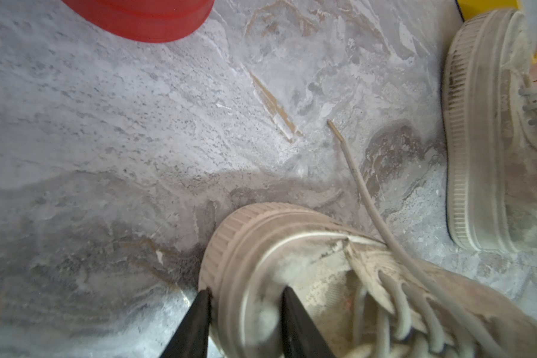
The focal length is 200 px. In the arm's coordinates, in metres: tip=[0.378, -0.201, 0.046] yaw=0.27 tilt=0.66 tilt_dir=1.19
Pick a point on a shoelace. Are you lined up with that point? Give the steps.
Shoelace: pixel (434, 342)
Spot straight below the gripper: (245, 296)
Gap right in the picture ≈ 0.075 m
Gap up in the picture ≈ -0.018 m
Picture right, in the arm's axes = (cos(yaw), sin(yaw)) = (cos(0.27), sin(0.27)) = (0.964, 0.267)
Picture up, in the arm's axes = (-sin(yaw), cos(yaw)) = (-0.267, 0.964)
Move = gap right * picture right + gap up * picture up = 0.075 * (0.964, 0.267) + (-0.018) * (-0.267, 0.964) = (0.077, 0.003) m
Goal = tip + move = (0.378, -0.201) + (0.077, 0.003) = (0.455, -0.198) m
Length of the move = sqrt(0.077^2 + 0.003^2) = 0.077 m
Lined up (within 0.02 m)? 0.077 >= 0.02, so no
